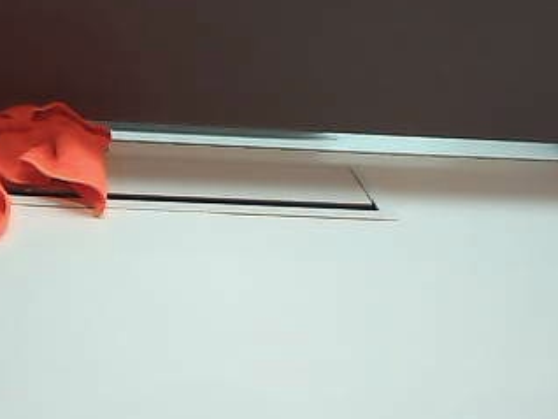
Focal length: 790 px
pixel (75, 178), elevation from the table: 21 millimetres
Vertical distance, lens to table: 243 millimetres
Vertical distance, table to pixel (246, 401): 0 millimetres
